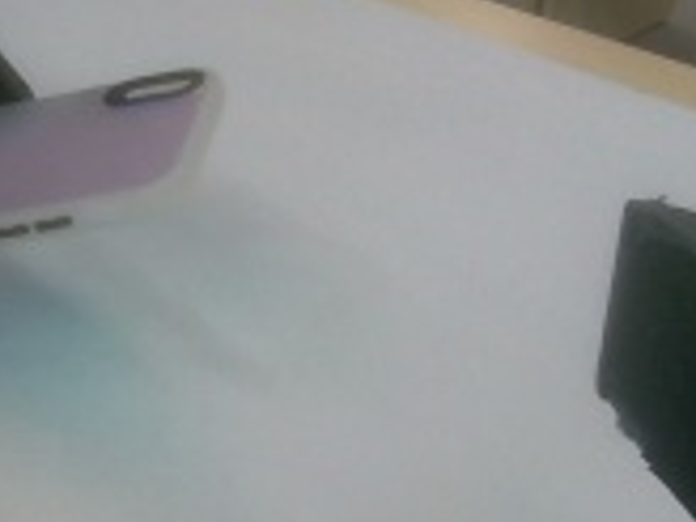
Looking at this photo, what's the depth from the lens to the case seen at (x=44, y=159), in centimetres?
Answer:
Depth: 25.2 centimetres.
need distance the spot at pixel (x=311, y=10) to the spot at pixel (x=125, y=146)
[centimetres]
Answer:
Estimated: 30.6 centimetres.
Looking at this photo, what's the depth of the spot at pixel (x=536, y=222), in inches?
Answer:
Looks like 14.6 inches.
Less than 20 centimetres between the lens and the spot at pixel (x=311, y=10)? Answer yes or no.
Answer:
no
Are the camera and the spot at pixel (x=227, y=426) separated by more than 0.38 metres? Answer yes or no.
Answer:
no
